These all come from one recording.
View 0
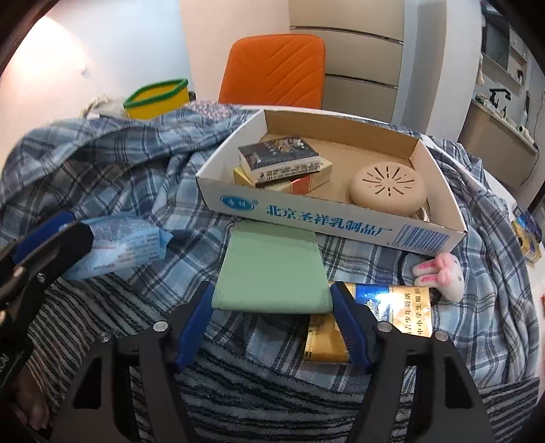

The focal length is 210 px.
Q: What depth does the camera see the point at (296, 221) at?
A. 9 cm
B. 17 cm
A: B
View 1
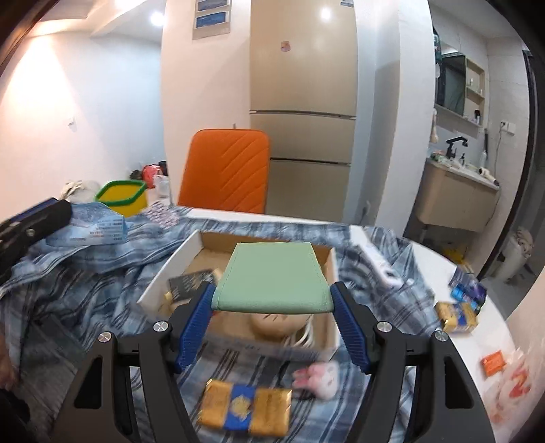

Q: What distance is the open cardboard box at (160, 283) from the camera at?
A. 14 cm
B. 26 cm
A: B
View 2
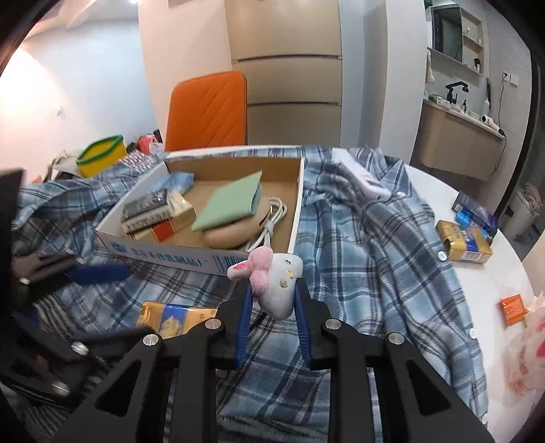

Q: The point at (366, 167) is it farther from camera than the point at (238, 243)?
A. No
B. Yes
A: B
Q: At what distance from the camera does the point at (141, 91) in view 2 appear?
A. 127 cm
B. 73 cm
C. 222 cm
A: C
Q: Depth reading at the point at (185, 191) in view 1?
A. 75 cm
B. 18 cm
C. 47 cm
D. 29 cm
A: A
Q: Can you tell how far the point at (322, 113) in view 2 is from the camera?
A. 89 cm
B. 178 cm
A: A
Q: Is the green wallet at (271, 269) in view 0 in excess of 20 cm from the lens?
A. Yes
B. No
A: B
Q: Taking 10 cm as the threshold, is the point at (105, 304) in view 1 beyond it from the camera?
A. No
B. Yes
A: B
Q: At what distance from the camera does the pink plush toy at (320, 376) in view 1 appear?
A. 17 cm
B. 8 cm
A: A
